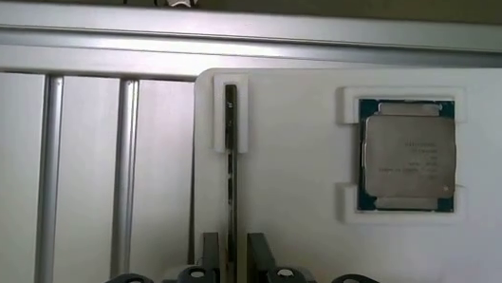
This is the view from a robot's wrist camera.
**Question:** Tell me the distance between the camera and the processor chip near column 408, row 138. Measure in mm. Digits only.
**Answer:** 172

**Question:** Set the gripper width for the processor chip near column 408, row 138: how wide is it? Measure in mm. Digits only.
**Answer:** 44

